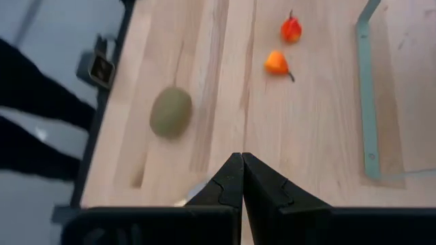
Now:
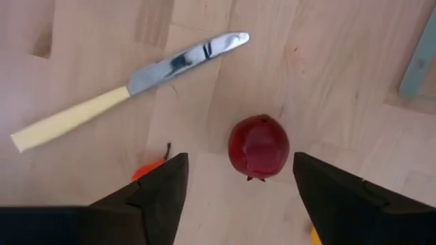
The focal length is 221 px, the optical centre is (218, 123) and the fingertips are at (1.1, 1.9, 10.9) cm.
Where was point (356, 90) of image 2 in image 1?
[336, 178]
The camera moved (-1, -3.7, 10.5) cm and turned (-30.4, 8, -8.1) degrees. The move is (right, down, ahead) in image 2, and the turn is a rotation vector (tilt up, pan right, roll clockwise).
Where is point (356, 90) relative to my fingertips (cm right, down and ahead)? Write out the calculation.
In image 1: (336, 178)
Lens distortion: small
With the camera's turn undone = (336, 178) rotated by (30.4, -8, 8.1) degrees = (298, 72)
Shift in x = 298 − 356 = -58 px
Pixels from centre = 298 − 218 = 80 px
Depth = (focal length × move right − pixels from centre × move ahead) / shift = (221 × (-1) − 80 × 10.5) / (-58) = (-221 − 840) / (-58) = -1061 / (-58) = 18.3 cm
Right of the camera ≈ 11.6 cm
Down from the camera ≈ -2.8 cm
Offset = (right, down, depth) − fingertips = (11.6, -2.8, 18.3) − (1.1, 1.9, 10.9) = (10.5, -4.7, 7.4) cm
Between the fingers? no
